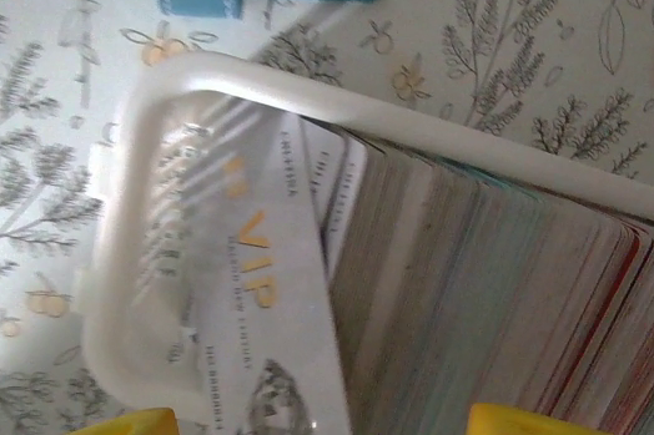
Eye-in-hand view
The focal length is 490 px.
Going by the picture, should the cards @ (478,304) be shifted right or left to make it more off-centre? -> Right
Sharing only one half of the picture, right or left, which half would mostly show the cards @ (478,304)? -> Right
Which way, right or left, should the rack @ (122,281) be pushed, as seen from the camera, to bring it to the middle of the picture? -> Right
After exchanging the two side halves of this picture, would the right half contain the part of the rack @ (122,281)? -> Yes
